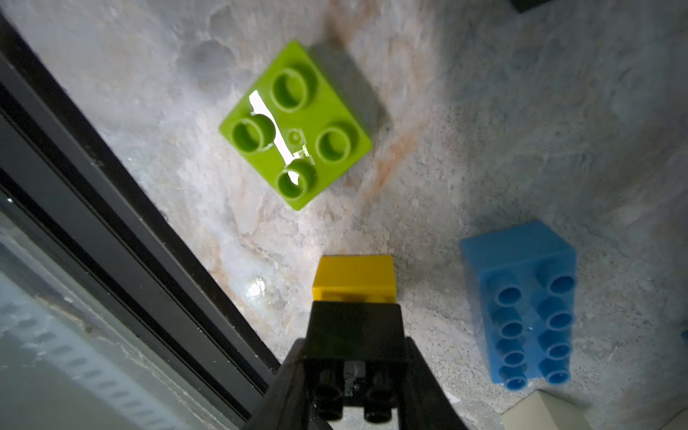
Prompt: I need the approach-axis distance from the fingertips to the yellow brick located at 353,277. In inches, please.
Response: 0.4 in in the pointing direction.

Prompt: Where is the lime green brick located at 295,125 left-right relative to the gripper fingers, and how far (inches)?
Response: Just about 0.6 in left.

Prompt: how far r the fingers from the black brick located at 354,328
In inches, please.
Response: 0.9 in away.

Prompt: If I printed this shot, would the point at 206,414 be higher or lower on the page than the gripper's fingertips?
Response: The point at 206,414 is lower in the shot.

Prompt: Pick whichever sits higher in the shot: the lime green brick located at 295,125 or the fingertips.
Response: In the shot, the lime green brick located at 295,125 appears higher than the fingertips.

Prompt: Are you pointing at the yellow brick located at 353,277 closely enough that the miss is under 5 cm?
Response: yes

